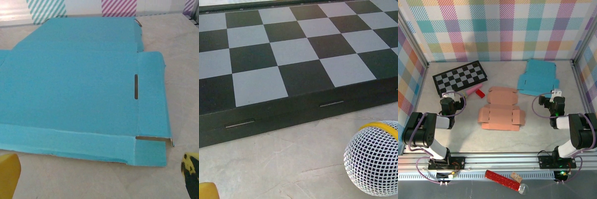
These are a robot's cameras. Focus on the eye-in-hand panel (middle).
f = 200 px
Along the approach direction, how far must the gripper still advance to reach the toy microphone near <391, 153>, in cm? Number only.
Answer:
2.7
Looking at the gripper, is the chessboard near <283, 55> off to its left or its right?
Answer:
left
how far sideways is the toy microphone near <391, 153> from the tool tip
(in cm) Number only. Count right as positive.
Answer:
4.5
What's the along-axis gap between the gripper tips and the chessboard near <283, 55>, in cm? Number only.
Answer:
12.6
